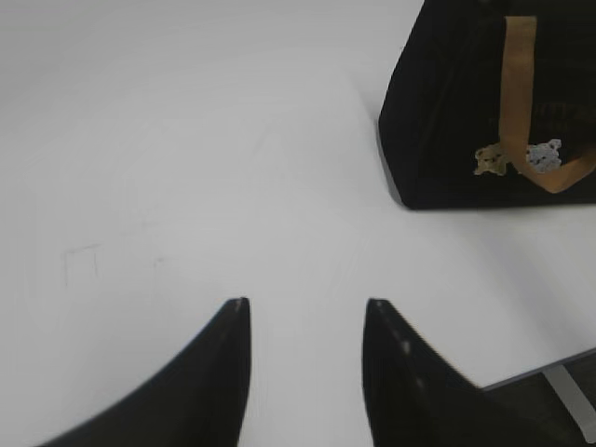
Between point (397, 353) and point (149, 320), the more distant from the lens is point (149, 320).
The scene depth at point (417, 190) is 41 centimetres.
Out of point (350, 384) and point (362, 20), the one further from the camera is point (362, 20).
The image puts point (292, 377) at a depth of 33 centimetres.
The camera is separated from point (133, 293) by 37 centimetres.
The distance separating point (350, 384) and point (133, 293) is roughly 18 centimetres.
